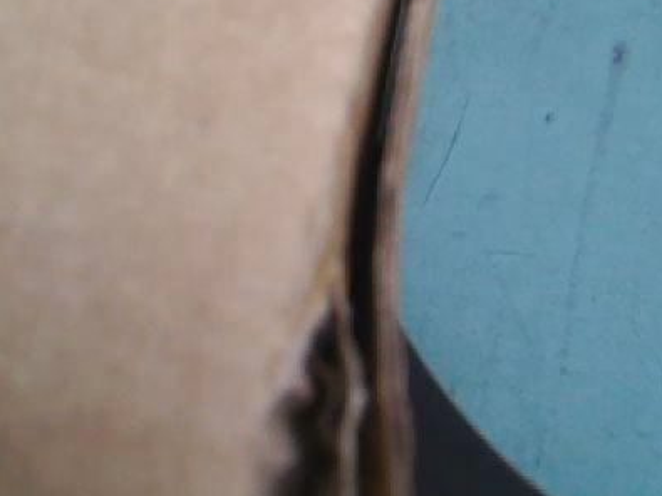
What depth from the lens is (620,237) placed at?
310 millimetres

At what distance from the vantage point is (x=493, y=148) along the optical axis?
311mm

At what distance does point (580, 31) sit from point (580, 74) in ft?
0.058

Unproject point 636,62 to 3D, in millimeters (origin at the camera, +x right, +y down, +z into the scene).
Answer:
(117, -71, 316)

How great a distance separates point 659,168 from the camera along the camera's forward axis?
0.313 meters

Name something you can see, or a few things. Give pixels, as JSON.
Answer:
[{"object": "box wall", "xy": [69, 156]}]

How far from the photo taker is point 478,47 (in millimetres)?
314

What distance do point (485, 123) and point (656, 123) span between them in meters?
0.065

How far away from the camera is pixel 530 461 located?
303mm

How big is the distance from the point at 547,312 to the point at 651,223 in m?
0.052

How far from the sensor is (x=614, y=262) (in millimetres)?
310

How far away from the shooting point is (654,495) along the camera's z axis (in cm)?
30.4

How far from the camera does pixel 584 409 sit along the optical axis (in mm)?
305

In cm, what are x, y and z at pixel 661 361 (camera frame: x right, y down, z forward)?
(11.8, 4.0, 30.8)

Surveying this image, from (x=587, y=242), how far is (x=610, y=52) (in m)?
0.074
